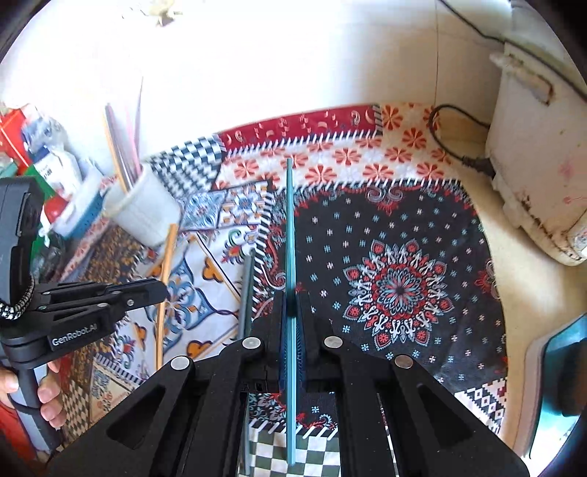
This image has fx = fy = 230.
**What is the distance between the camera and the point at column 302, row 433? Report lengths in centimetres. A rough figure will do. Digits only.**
14

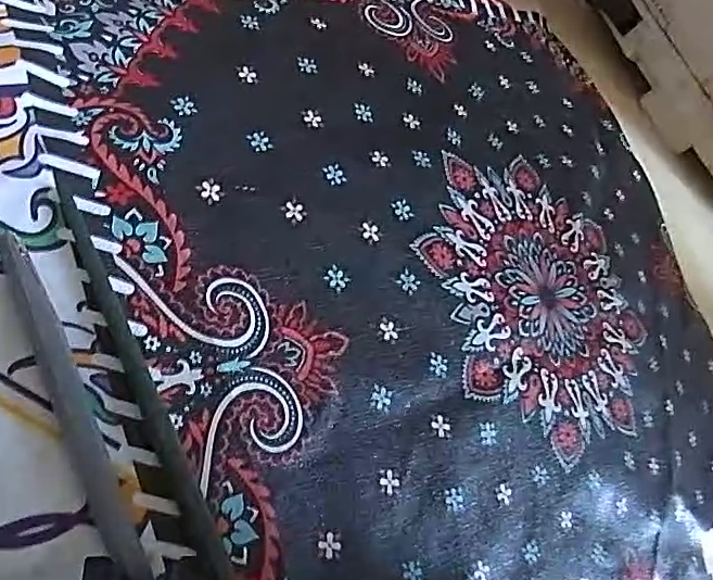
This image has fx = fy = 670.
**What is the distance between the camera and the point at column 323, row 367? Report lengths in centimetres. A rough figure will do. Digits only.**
16

